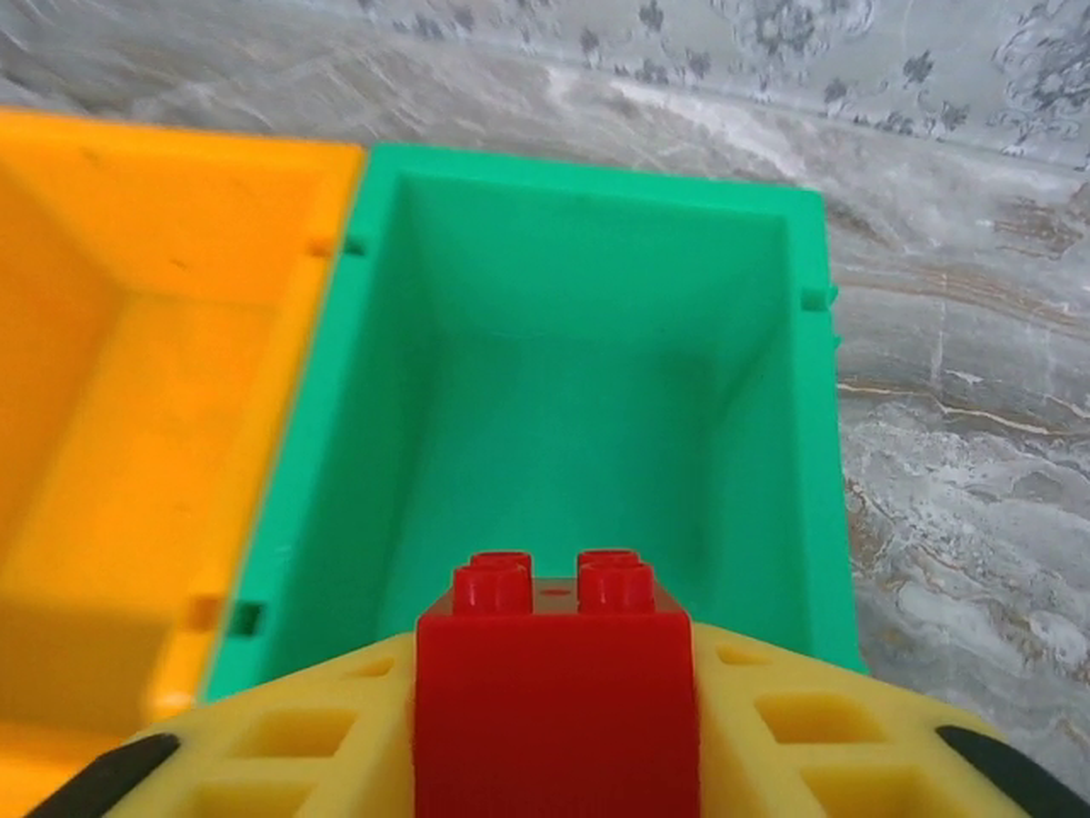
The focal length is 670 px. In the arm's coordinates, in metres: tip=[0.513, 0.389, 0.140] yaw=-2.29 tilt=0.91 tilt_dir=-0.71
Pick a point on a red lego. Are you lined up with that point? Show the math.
Red lego: pixel (556, 682)
Where the gripper would land if lowered vertically: (554, 661)
Offset right in the image ≈ 0.000 m
Offset up in the image ≈ -0.004 m
Image right, in the arm's axes = (cos(yaw), sin(yaw)) = (cos(-2.29), sin(-2.29)) = (-0.659, -0.752)
Image up, in the arm's axes = (-sin(yaw), cos(yaw)) = (0.752, -0.659)
Move = offset right · image right + offset up · image up = 0.000 · (-0.659, -0.752) + (-0.004) · (0.752, -0.659) = (-0.003, 0.003) m
Goal = tip + move = (0.513, 0.389) + (-0.003, 0.003) = (0.510, 0.392) m
Length of the move = √((-0.003)² + 0.003²) = 0.004 m
Lined up (within 0.02 m)? 0.004 < 0.02, so yes
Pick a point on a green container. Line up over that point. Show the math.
Green container: pixel (579, 222)
Where the gripper would land if lowered vertically: (554, 661)
Offset right in the image ≈ 0.008 m
Offset up in the image ≈ 0.116 m
Image right, in the arm's axes = (cos(yaw), sin(yaw)) = (cos(-2.29), sin(-2.29)) = (-0.659, -0.752)
Image up, in the arm's axes = (-sin(yaw), cos(yaw)) = (0.752, -0.659)
Move = offset right · image right + offset up · image up = 0.008 · (-0.659, -0.752) + 0.116 · (0.752, -0.659) = (0.082, -0.082) m
Goal = tip + move = (0.513, 0.389) + (0.082, -0.082) = (0.595, 0.307) m
Length of the move = √(0.082² + (-0.082)²) = 0.116 m
Lined up already (within 0.02 m)? 0.116 ≥ 0.02, so no
